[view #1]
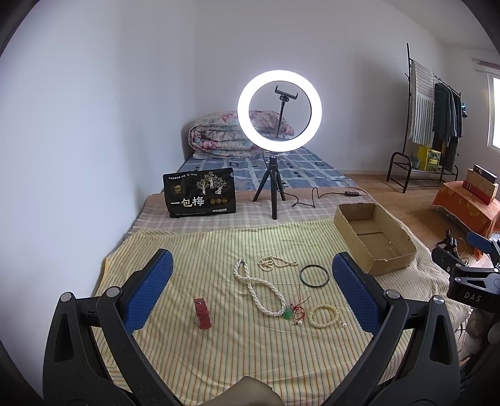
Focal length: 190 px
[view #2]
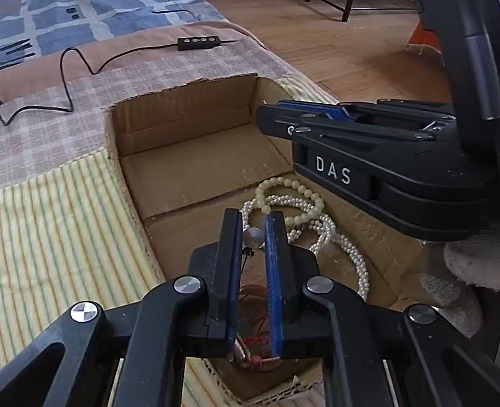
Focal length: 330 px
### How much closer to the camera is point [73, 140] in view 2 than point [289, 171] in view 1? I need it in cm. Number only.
78.1

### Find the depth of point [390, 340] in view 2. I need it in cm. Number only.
7.0

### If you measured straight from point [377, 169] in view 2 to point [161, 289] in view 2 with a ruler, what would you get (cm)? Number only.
7.0

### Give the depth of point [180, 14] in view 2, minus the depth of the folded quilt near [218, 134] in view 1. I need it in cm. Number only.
-66.9

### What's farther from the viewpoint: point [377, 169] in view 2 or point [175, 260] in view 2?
point [175, 260] in view 2

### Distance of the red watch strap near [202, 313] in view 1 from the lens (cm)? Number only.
26.9

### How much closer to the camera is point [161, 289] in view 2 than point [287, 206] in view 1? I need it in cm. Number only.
60.7

